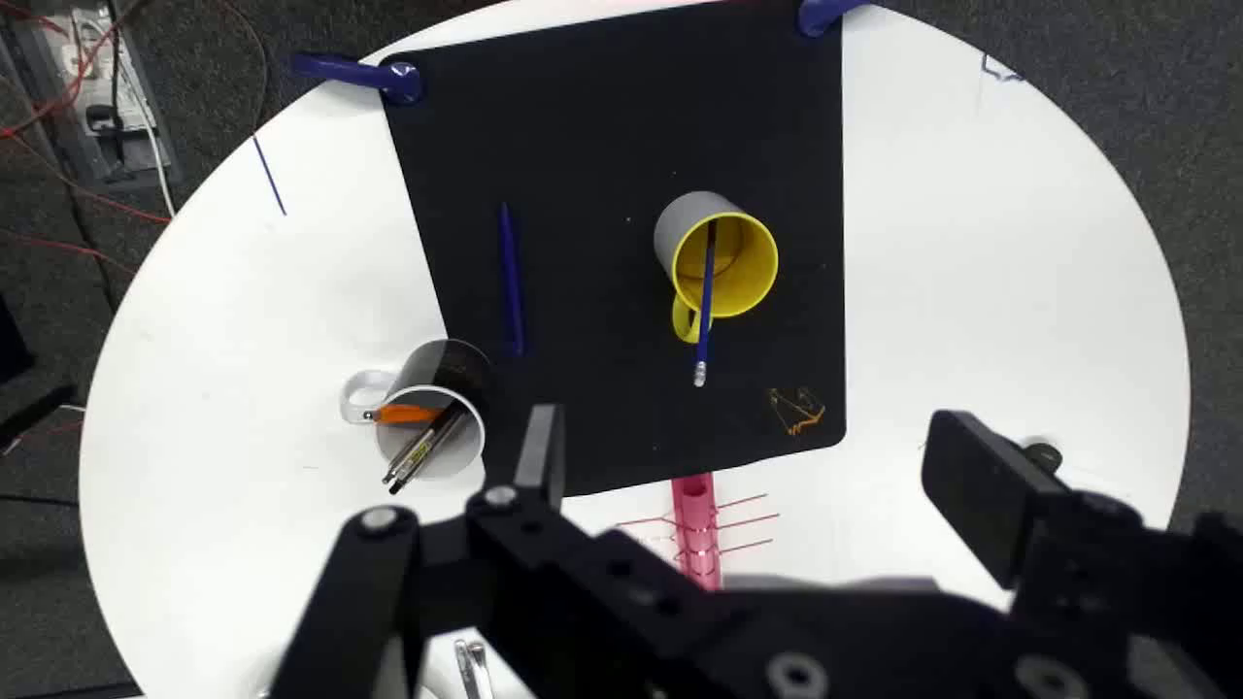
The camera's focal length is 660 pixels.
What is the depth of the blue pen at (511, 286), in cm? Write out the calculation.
Actual size ≈ 13.9 cm
Edge pixels: (505, 203), (517, 357)
Apparent size = √((517 - 505)² + (357 - 203)²) = 154 px
Depth = focal length × actual size / apparent size = 660 × 13.9 / 154 = 59.6 cm
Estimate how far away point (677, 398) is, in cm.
65.2
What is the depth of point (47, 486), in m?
1.506
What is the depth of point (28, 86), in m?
1.209
